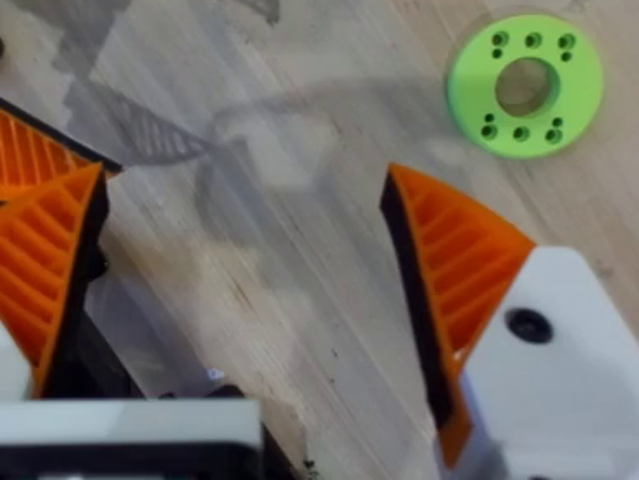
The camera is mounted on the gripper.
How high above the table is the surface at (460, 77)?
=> The surface at (460, 77) is 1.9 centimetres above the table.
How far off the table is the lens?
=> The lens's height over the table is 42.4 centimetres.
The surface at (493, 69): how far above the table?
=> Relative to the table, the height of the surface at (493, 69) is 2.0 centimetres.
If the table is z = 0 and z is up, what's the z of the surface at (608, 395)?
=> Relative to the table, the height of the surface at (608, 395) is 34.2 centimetres.
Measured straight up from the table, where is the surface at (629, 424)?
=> Measured up from the table, the surface at (629, 424) is at 34.6 centimetres.
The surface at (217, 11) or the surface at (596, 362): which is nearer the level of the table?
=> Of the surface at (217, 11) and the surface at (596, 362), the surface at (217, 11) is lower.
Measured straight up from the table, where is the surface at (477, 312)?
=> Relative to the table, the height of the surface at (477, 312) is 32.7 centimetres.
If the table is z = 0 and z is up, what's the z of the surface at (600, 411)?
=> Measured up from the table, the surface at (600, 411) is at 34.5 centimetres.
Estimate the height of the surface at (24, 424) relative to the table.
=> Measured up from the table, the surface at (24, 424) is at 36.0 centimetres.
